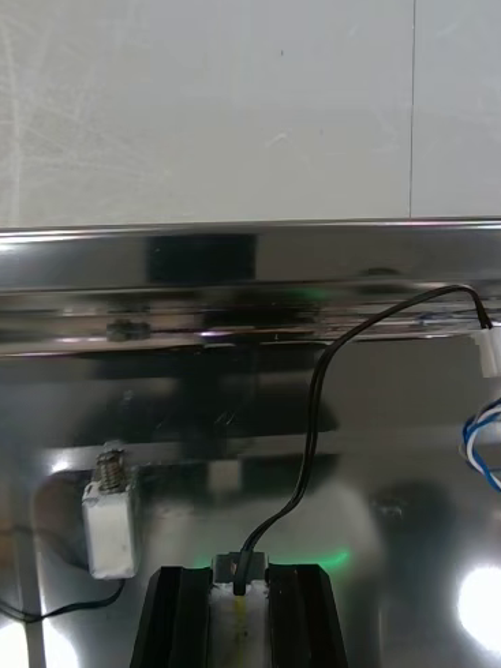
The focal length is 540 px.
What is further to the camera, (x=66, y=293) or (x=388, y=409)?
(x=388, y=409)

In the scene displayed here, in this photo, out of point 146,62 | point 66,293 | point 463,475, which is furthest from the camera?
point 463,475

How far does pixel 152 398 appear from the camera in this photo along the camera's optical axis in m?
0.133

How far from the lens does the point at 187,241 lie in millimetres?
99

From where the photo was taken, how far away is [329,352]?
13.6 cm

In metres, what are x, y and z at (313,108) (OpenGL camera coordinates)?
(0.015, 0.054, -0.127)

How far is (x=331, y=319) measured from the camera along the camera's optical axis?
13.4 centimetres

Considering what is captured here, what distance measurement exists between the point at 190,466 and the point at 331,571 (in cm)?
4.9

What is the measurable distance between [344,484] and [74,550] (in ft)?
0.238

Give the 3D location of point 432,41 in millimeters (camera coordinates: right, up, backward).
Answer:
(43, 70, -127)

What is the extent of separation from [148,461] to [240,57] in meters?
0.100

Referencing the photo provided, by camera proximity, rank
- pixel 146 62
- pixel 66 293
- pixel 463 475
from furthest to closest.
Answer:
pixel 463 475, pixel 146 62, pixel 66 293

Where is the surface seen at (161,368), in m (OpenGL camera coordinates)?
(-0.022, -0.009, -0.132)

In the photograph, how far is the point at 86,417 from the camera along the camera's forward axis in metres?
0.133

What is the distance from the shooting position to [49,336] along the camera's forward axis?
0.415ft

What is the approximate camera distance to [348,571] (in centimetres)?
14.7

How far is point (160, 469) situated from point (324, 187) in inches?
3.20

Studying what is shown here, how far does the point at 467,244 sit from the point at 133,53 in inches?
3.35

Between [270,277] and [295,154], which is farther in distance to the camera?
[295,154]

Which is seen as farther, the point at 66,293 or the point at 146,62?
the point at 146,62

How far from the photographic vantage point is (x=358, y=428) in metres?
0.140

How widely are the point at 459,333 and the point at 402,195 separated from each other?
3.8 cm

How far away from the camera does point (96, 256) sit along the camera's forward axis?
0.098m
